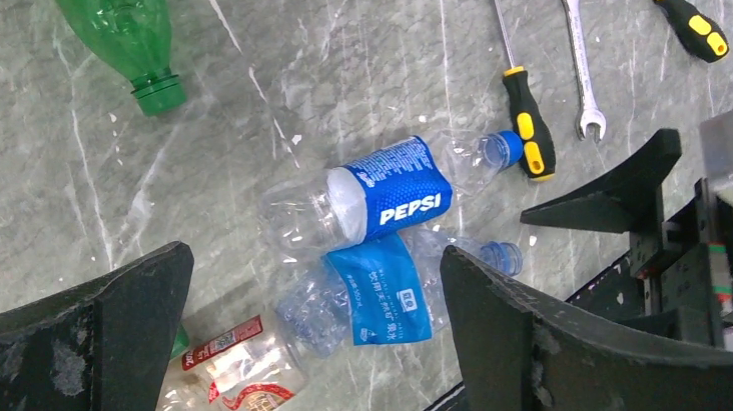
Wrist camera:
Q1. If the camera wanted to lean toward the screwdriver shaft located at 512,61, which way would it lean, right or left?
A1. right

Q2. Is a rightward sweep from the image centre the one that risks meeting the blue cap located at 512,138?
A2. yes

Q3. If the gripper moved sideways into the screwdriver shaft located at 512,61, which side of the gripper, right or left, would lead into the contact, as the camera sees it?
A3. right

